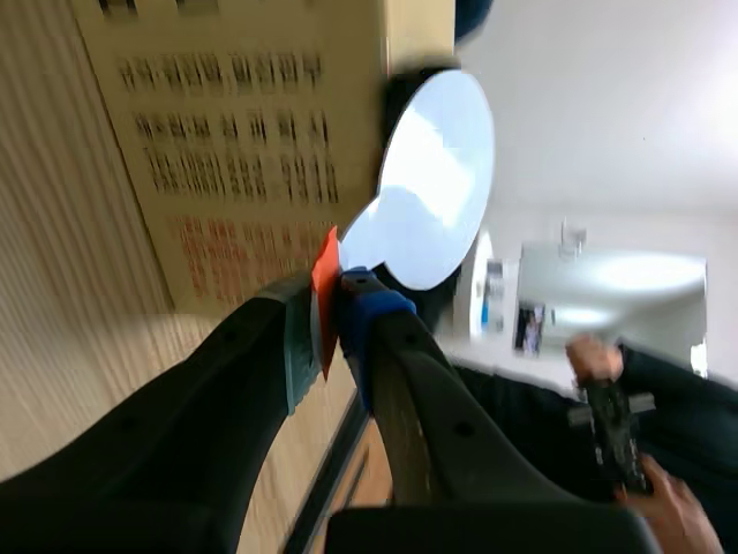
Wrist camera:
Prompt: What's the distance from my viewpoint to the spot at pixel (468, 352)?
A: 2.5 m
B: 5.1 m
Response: A

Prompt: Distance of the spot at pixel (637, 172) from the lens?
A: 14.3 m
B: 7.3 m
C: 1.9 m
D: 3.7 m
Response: C

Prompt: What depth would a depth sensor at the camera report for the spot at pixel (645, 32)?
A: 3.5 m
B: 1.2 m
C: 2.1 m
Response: B

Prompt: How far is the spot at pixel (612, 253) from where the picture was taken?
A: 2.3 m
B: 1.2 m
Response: A

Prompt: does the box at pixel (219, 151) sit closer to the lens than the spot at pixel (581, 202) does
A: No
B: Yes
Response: B

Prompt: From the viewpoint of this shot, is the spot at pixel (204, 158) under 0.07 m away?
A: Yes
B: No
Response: B

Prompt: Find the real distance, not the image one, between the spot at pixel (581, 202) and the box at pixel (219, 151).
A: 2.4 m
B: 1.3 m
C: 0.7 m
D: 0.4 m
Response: A

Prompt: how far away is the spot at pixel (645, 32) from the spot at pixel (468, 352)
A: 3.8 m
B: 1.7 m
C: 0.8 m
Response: B

